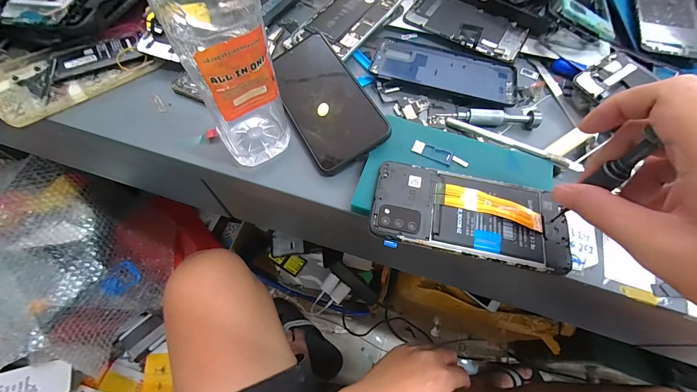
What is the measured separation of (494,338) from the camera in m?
0.877

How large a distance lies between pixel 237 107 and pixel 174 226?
69.6 cm

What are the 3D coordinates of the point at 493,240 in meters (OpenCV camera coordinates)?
(0.114, 0.035, 0.239)

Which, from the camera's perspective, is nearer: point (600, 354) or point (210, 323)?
point (210, 323)

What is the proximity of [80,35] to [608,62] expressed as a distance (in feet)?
1.883

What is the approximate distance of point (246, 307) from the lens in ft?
1.316

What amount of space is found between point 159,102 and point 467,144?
32.1cm

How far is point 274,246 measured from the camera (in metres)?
0.753

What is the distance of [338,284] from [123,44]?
1.844ft

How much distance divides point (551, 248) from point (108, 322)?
80.5 cm

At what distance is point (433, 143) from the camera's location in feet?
0.948

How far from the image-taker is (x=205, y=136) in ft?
1.003

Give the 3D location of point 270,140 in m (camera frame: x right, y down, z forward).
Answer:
(-0.077, -0.055, 0.301)

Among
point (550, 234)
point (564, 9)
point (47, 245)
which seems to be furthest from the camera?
point (47, 245)

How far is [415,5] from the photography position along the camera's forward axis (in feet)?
1.285

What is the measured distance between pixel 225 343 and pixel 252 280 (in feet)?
0.292

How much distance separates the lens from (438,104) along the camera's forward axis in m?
0.334

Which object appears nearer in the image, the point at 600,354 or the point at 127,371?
the point at 600,354

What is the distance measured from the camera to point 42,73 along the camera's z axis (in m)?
0.317

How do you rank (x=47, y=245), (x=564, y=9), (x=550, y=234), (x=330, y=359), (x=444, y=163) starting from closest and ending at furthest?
(x=550, y=234) < (x=444, y=163) < (x=564, y=9) < (x=47, y=245) < (x=330, y=359)

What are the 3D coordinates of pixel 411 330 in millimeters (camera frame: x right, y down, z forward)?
(185, 395, 890)

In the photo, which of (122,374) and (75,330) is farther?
(122,374)

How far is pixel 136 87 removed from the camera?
0.329 m
